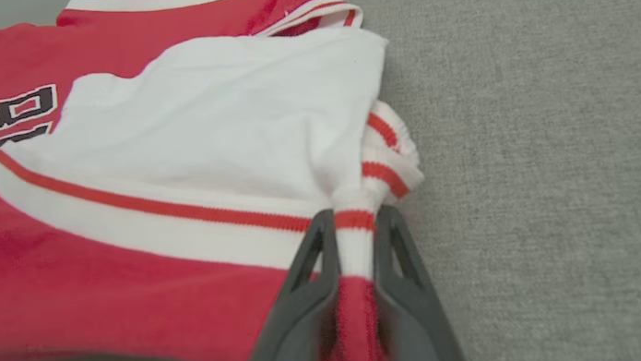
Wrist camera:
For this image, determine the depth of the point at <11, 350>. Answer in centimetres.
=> Around 13.4 centimetres.
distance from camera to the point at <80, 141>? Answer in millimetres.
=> Around 181 millimetres.
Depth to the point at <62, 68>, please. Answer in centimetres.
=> Around 23.9 centimetres.
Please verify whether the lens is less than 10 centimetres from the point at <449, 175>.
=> No.
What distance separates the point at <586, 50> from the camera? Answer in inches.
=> Around 6.4 inches.
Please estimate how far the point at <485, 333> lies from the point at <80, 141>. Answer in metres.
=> Around 0.160 metres.
